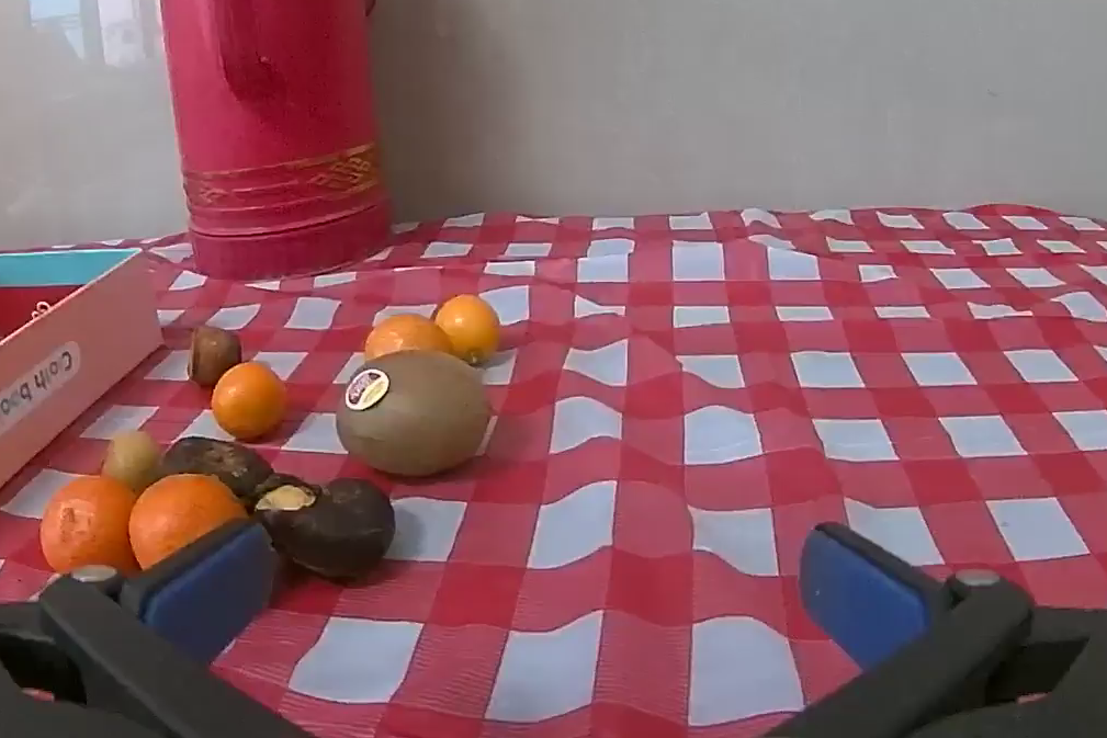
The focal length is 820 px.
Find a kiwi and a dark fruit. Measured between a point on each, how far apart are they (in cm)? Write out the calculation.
Kiwi: pixel (410, 415), depth ≈ 28.0 cm
Dark fruit: pixel (338, 529), depth ≈ 23.4 cm
Gap across the image ≈ 3.4 cm
Depth gap = 28.0 − 23.4 = 4.6 cm
Straight-line distance = √(gap across the image² + depth gap²) = √(3.4² + 4.6²) = 5.7 cm
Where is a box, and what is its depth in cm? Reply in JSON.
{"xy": [26, 336], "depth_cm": 31.1}
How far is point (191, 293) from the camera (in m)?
0.500
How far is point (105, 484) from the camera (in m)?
0.237
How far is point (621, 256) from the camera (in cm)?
47.8
